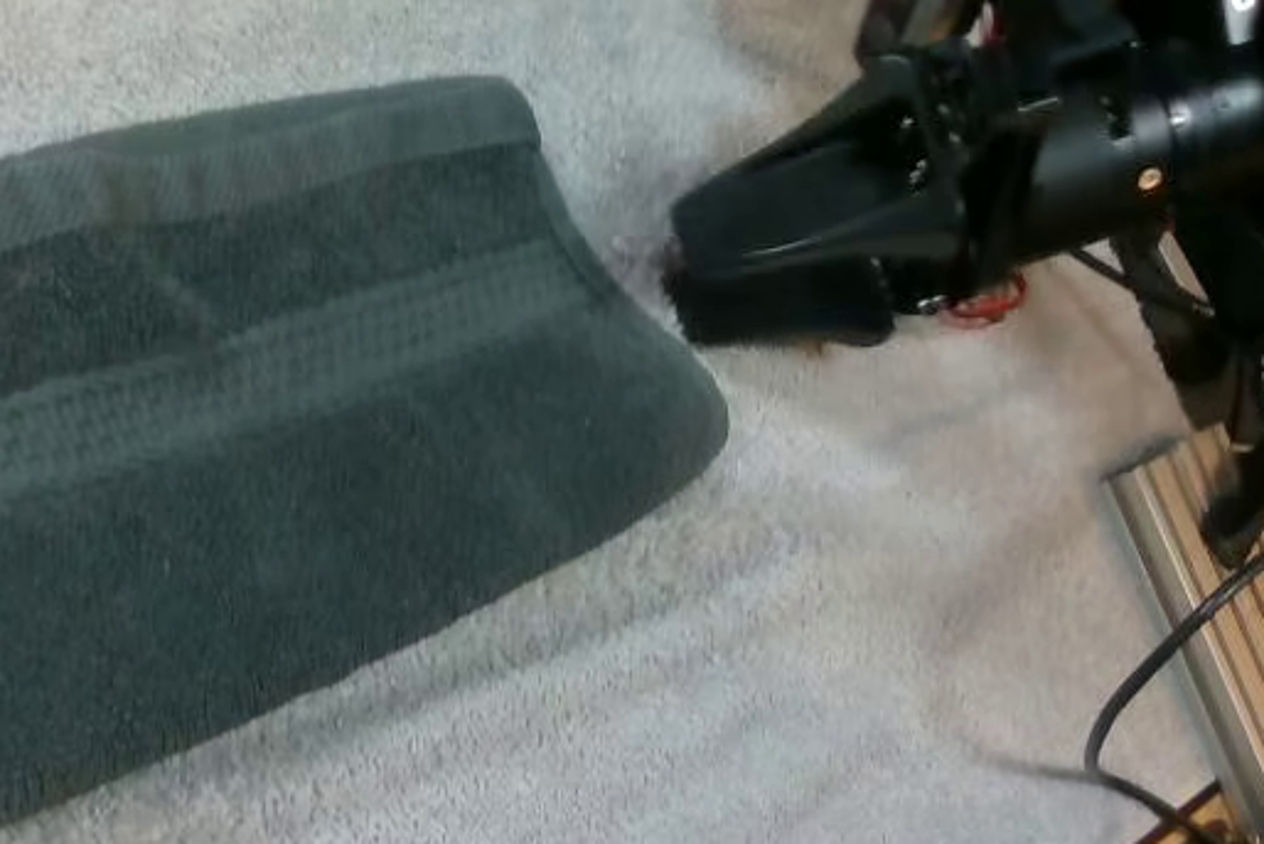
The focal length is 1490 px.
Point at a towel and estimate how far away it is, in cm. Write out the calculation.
Location: (138, 471)
Opposite edges: (92, 137), (239, 724)
Apparent span = sqrt((239 - 92)^2 + (724 - 137)^2) = 605 px
True span: about 14.9 cm
Distance = focal length * true span / apparent span = 1490 * 14.9 / 605 = 36.7 cm
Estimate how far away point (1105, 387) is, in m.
0.595
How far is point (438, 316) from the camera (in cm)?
41.5
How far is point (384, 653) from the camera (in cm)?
37.5
